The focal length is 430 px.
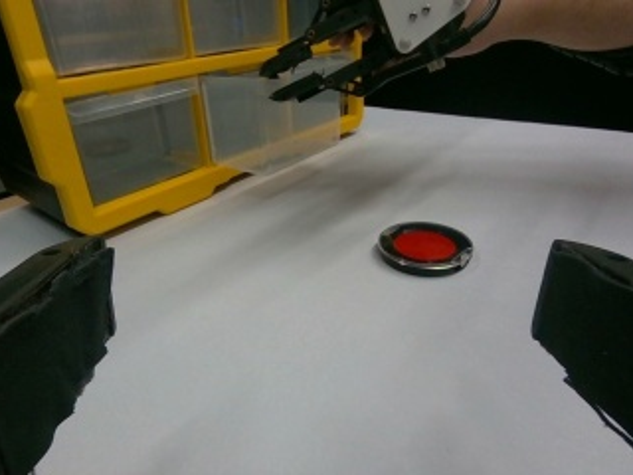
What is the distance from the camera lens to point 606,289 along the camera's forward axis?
3.01 inches

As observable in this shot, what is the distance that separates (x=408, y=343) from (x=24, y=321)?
0.19m

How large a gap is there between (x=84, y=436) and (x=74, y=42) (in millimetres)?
252

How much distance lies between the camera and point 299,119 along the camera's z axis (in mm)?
359

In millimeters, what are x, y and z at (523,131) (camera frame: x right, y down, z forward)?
(256, -132, 555)

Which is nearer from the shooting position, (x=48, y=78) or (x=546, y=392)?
(x=546, y=392)

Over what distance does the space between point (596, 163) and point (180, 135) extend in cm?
40.5

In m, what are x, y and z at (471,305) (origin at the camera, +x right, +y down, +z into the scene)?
(0.087, 0.038, 0.249)

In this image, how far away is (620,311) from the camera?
0.243 ft

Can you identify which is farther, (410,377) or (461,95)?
(461,95)

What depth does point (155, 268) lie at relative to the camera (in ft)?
0.95

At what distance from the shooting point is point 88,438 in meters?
0.17

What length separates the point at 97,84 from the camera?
0.963 feet

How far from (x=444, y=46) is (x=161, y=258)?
0.23m

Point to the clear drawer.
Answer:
(275, 123)

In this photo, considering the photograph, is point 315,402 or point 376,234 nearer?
point 315,402

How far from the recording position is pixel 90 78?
11.37 inches

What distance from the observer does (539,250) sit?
0.30 m
